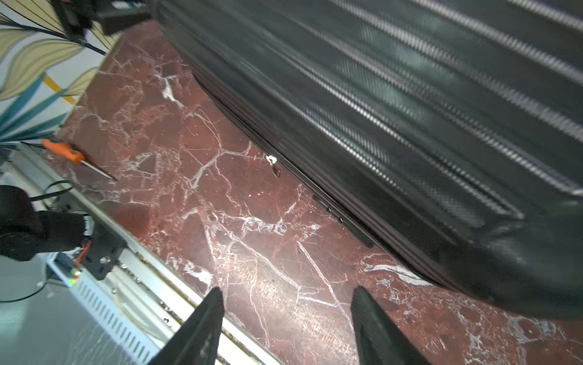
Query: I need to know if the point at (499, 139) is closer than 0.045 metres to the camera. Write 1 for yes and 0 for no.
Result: 0
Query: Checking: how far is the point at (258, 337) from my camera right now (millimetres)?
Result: I'd say 289 millimetres.
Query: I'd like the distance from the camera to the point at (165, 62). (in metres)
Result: Roughly 0.446 metres from the viewpoint.
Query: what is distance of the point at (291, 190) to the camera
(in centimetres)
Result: I'd say 32.5 centimetres.
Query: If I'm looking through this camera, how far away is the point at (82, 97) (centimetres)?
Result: About 47.8 centimetres from the camera.
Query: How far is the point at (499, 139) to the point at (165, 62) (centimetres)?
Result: Estimated: 55.3 centimetres.
